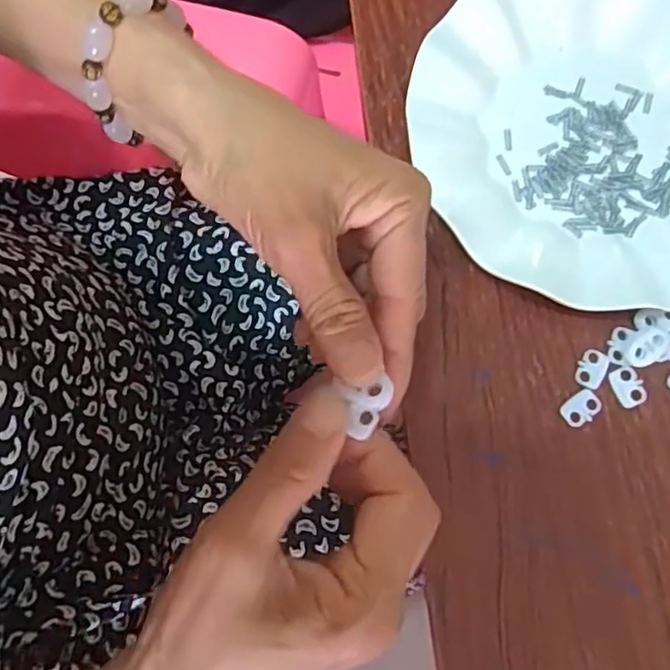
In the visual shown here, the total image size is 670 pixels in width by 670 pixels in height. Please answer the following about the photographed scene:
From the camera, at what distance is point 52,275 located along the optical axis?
1.122ft

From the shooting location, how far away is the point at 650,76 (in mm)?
334

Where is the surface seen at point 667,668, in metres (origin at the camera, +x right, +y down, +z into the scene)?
(0.146, 0.146, 0.295)

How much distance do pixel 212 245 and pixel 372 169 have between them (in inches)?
9.22

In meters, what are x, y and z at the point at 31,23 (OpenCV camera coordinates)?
(-0.121, -0.124, 0.244)

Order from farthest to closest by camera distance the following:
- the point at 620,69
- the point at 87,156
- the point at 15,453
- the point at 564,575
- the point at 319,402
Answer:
the point at 87,156 → the point at 620,69 → the point at 564,575 → the point at 15,453 → the point at 319,402

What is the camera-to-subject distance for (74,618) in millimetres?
327

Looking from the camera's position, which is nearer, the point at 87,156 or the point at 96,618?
the point at 96,618

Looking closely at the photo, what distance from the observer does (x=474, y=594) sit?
0.985ft

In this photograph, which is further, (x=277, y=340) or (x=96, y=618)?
(x=277, y=340)

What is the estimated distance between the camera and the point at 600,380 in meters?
0.315

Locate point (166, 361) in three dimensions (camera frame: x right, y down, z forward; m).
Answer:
(-0.111, 0.016, 0.421)

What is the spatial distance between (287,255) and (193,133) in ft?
0.190

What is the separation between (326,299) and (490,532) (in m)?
0.154

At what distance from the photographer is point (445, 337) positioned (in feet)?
1.060

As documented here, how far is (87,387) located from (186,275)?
0.412ft

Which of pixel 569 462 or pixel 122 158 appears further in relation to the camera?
pixel 122 158

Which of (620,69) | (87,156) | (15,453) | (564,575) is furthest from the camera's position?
(87,156)

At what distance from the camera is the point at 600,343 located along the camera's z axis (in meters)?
0.319

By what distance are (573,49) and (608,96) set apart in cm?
3.2

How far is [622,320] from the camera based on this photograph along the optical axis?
0.319m

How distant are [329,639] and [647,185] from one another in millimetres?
265

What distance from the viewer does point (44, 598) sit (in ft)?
1.047
